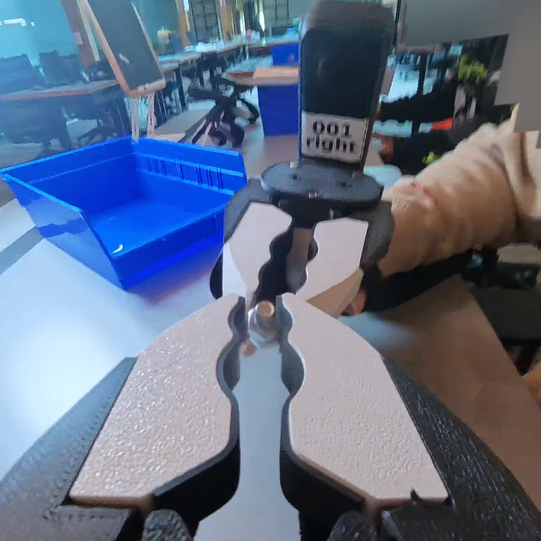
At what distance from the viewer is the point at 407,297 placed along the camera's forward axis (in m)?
0.360

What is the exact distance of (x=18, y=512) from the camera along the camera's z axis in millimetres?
55

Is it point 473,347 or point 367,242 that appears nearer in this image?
point 367,242

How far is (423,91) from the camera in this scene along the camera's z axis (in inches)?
47.99

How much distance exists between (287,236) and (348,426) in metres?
0.138

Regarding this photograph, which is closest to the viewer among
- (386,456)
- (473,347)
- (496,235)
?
(386,456)

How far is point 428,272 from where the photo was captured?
0.373 meters

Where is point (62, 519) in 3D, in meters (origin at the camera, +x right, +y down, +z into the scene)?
(-0.034, 0.040, 0.054)

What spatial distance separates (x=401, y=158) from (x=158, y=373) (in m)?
1.006

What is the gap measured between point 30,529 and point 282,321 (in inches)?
3.25

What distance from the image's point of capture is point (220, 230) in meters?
0.495

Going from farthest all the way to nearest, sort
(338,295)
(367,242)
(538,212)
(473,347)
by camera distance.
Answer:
(538,212) → (473,347) → (367,242) → (338,295)

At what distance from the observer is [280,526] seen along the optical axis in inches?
7.49

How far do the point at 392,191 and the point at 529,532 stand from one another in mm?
339

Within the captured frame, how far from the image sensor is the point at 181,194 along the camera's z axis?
2.009 feet

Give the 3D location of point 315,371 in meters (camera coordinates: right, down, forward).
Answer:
(0.011, 0.025, 0.089)

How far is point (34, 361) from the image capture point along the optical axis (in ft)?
1.088

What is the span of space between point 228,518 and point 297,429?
0.558ft

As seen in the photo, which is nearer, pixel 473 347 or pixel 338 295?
pixel 338 295

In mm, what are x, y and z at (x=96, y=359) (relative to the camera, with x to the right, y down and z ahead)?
(-159, 83, 326)

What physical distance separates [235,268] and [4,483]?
0.122 meters

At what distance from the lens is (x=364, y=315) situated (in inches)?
13.72
